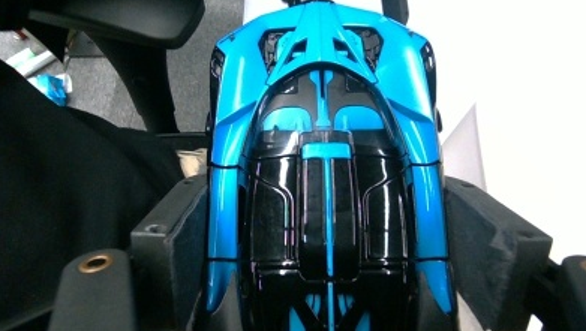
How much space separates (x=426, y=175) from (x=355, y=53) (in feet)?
0.116

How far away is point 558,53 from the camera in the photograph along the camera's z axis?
35.9 cm

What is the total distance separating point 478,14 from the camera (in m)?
0.384

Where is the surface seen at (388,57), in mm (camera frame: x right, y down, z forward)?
(24, -27, 83)

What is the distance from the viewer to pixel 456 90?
0.342 m

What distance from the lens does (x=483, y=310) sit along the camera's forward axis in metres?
0.067

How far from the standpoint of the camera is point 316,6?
3.64 inches

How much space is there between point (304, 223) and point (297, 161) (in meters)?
0.014

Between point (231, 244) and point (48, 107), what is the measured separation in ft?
1.070

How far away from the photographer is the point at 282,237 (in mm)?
69

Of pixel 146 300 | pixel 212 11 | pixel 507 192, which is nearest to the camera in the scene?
pixel 146 300

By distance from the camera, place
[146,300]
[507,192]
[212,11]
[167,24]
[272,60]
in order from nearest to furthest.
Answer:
[146,300] → [272,60] → [507,192] → [167,24] → [212,11]

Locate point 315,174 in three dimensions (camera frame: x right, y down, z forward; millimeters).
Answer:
(5, 2, 70)

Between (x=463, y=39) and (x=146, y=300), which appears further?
(x=463, y=39)

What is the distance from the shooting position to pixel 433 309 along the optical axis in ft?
0.219

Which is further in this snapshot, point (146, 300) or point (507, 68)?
point (507, 68)

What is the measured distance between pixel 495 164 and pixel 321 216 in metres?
0.304

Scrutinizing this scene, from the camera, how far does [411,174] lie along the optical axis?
74mm

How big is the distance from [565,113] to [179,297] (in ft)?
1.333

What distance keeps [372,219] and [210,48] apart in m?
1.274

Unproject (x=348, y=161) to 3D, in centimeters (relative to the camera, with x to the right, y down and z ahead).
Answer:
(1.2, -0.1, 7.1)

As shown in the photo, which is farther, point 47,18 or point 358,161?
point 47,18

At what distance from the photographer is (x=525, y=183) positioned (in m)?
0.300
